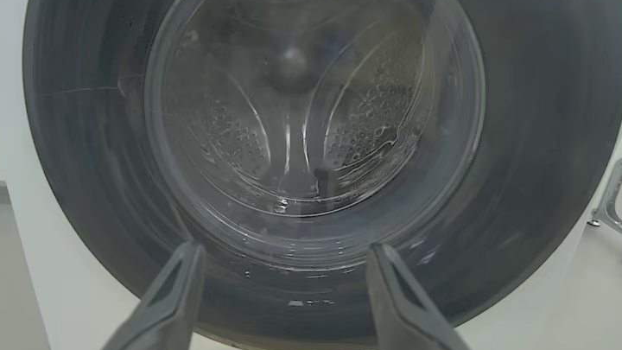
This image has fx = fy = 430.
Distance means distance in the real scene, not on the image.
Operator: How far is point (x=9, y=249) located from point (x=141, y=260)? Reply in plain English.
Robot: A string stretched from point (x=9, y=249) to point (x=141, y=260) would measure 29.4 inches.
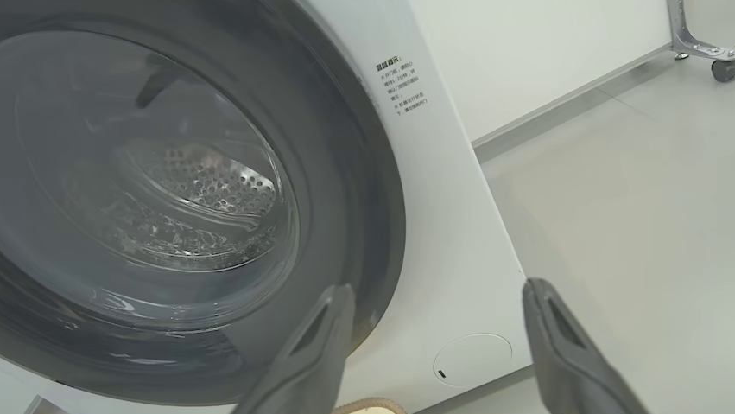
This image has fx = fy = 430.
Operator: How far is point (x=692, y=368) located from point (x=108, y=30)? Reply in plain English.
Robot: A string stretched from point (x=692, y=368) to point (x=108, y=30) would measure 25.3 inches.
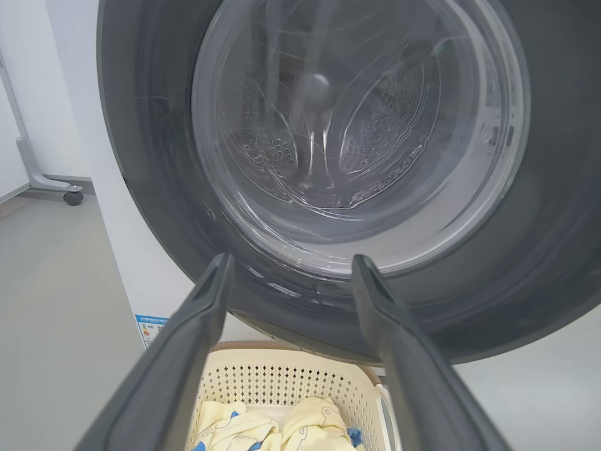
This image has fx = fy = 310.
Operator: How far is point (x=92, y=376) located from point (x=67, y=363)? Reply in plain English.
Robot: A string stretched from point (x=92, y=376) to point (x=67, y=363) would measure 2.5 inches.
